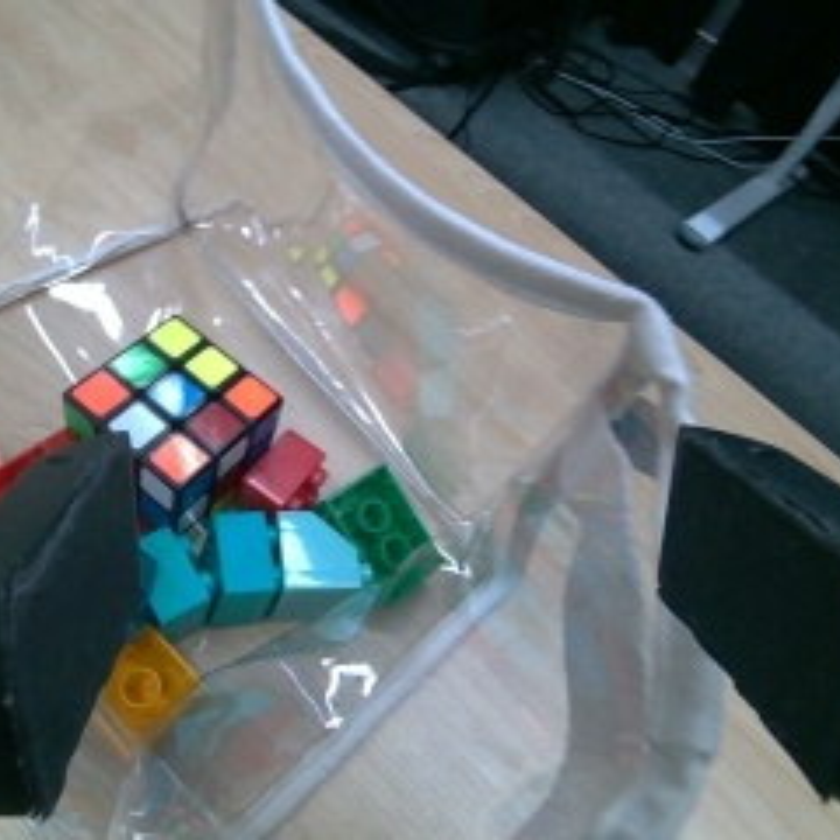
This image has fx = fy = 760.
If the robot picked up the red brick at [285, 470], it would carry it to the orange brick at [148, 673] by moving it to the left in the frame.
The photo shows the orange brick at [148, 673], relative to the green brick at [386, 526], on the left.
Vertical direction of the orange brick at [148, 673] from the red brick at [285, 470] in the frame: down
